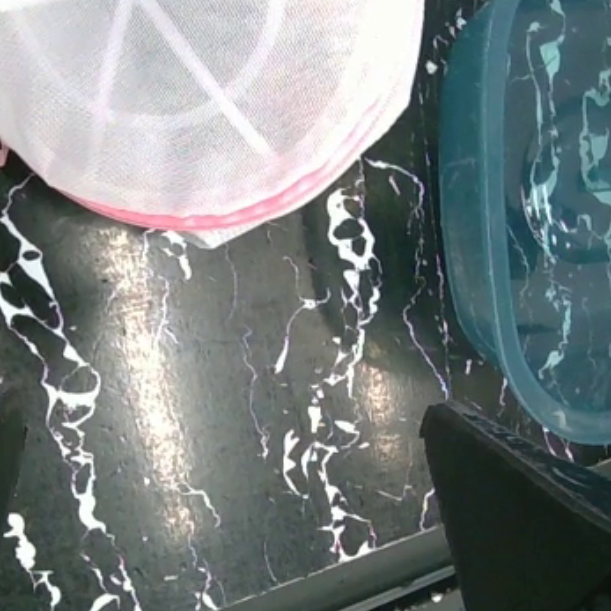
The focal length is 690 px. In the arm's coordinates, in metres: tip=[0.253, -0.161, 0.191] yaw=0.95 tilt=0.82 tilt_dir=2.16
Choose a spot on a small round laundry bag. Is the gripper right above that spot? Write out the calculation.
Small round laundry bag: at (189, 55)
Spot straight below the gripper: (93, 322)
Offset right in the picture ~ 0.012 m
Offset up in the picture ~ 0.093 m
Picture right, in the arm's axes = (cos(yaw), sin(yaw)) = (cos(0.95), sin(0.95)) = (0.582, 0.813)
Picture up, in the arm's axes = (-sin(yaw), cos(yaw)) = (-0.813, 0.582)
Move = offset right * picture right + offset up * picture up = 0.012 * (0.582, 0.813) + 0.093 * (-0.813, 0.582) = (-0.069, 0.064) m
New position = tip + move = (0.253, -0.161) + (-0.069, 0.064) = (0.184, -0.097) m
Distance to move = sqrt((-0.069)**2 + 0.064**2) = 0.094 m
Lined up (within 0.02 m)? 0.094 >= 0.02, so no
